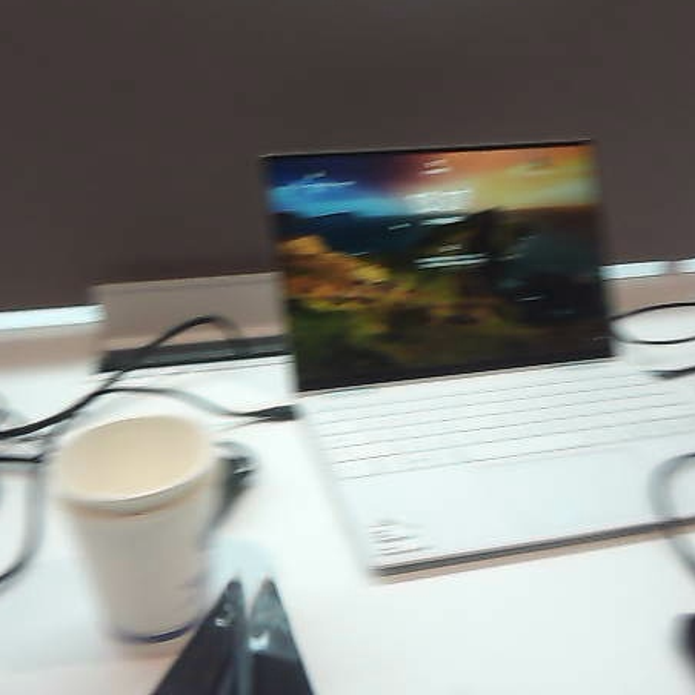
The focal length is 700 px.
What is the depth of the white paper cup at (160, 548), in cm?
32.6
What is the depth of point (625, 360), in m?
0.615
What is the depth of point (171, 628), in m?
0.321
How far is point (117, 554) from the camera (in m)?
0.296
